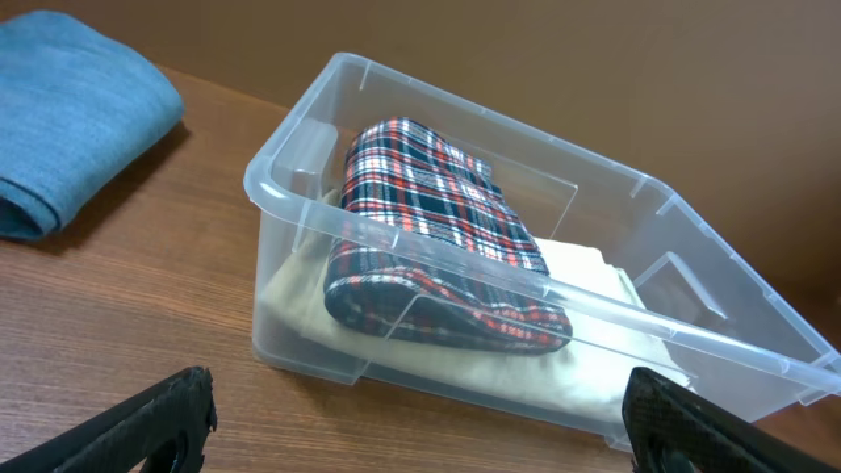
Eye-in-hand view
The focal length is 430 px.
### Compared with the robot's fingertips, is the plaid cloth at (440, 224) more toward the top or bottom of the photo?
The plaid cloth at (440, 224) is nearer the top of the photo than the robot's fingertips.

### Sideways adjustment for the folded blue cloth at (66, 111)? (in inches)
10.5 inches left to line up with the folded blue cloth at (66, 111).

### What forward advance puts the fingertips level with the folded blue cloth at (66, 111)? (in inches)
About 10.1 inches, forward only.

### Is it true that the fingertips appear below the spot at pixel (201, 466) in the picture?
No.

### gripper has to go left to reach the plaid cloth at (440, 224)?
No.

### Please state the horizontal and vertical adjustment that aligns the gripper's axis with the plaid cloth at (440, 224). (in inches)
The in-plane displacement from the gripper axis to the plaid cloth at (440, 224) amounts to 0.5 inches right and 2.0 inches down.

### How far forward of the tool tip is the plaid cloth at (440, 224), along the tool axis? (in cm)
Approx. 20.3 centimetres.

